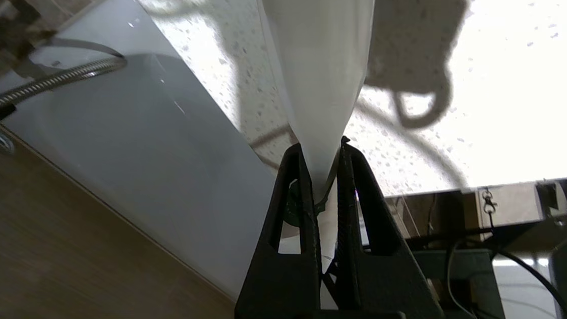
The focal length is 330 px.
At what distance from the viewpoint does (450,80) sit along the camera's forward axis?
17.8 cm

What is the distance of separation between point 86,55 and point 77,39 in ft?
0.087

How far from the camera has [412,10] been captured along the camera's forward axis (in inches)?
6.27

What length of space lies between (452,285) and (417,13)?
14.42 inches

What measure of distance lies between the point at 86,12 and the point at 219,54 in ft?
1.394

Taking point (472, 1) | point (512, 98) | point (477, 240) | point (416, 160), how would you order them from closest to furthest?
1. point (472, 1)
2. point (512, 98)
3. point (416, 160)
4. point (477, 240)

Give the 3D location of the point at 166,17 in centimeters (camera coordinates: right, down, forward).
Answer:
(-6.8, -8.3, 19.7)

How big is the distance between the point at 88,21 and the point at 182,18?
421mm

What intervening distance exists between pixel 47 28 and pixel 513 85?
26.04 inches

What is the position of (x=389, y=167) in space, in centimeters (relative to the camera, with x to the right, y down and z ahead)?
(7.8, 0.6, 23.8)

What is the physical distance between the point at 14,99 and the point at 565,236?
71.8cm

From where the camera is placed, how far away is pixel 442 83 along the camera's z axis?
18.1 cm

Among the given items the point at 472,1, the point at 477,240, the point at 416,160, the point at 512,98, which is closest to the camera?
the point at 472,1

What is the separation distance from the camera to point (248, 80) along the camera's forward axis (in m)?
0.214

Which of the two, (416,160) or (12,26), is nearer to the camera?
(416,160)

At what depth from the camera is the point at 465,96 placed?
181 mm

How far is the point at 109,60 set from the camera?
1.855ft

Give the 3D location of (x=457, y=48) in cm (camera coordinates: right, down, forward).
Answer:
(8.8, -5.6, 16.5)

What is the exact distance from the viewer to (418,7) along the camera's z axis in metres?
0.158

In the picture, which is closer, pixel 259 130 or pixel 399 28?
pixel 399 28

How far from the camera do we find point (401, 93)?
19.2cm

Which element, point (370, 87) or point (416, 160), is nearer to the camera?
point (370, 87)

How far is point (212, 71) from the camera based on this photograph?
217 mm
